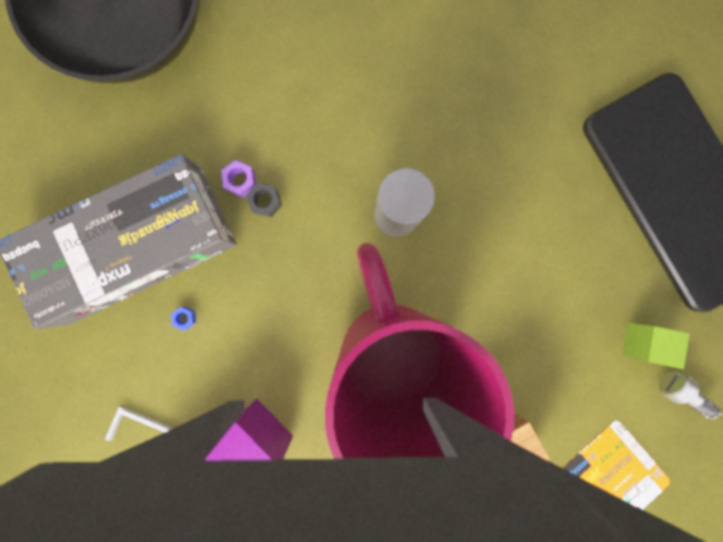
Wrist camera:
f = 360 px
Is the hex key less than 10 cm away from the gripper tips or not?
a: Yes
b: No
b
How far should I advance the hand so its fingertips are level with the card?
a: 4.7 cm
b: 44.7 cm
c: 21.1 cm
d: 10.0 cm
d
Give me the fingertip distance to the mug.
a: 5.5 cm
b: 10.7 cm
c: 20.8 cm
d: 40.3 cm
b
